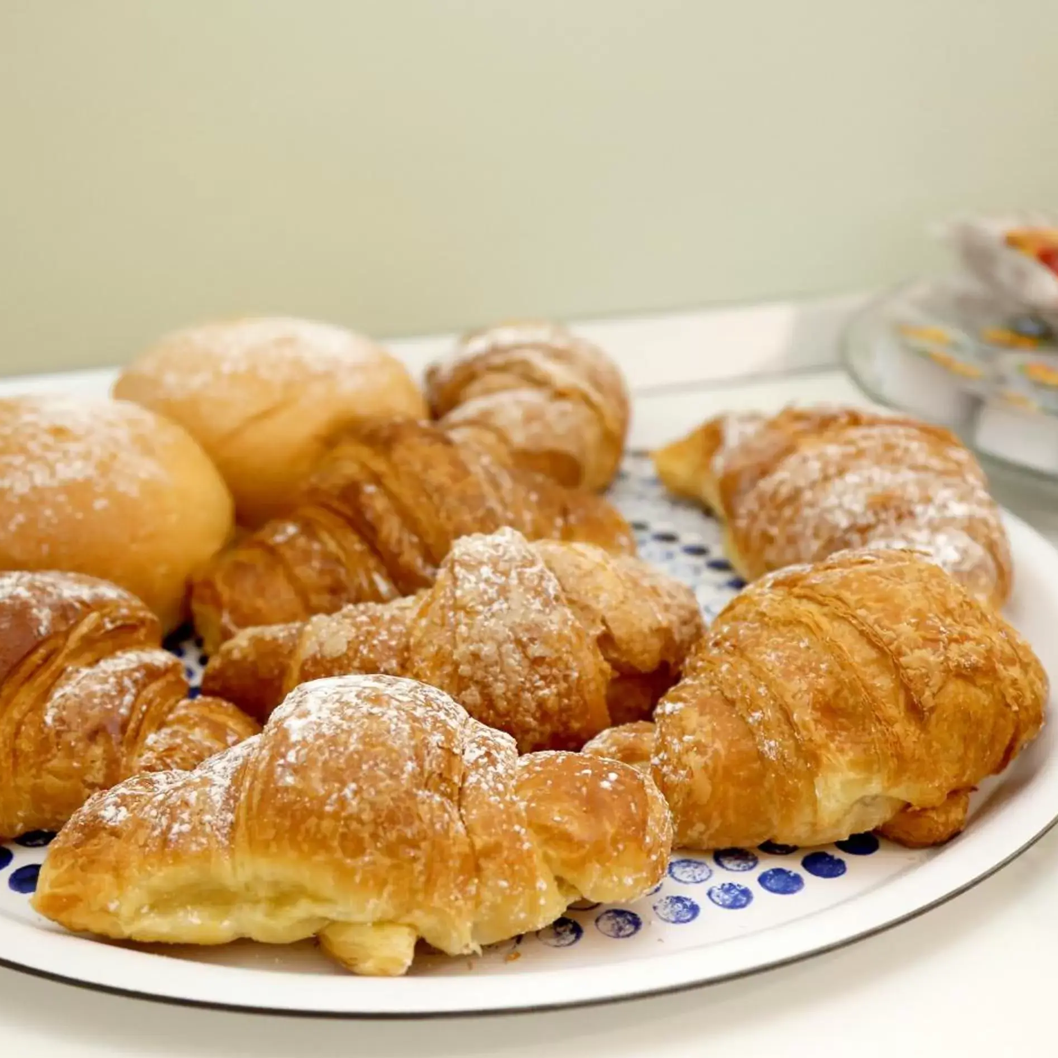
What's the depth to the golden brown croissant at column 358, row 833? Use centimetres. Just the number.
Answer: 48.9
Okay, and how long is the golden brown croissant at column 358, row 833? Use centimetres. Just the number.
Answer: 13.8
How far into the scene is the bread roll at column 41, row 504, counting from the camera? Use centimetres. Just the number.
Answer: 60.4
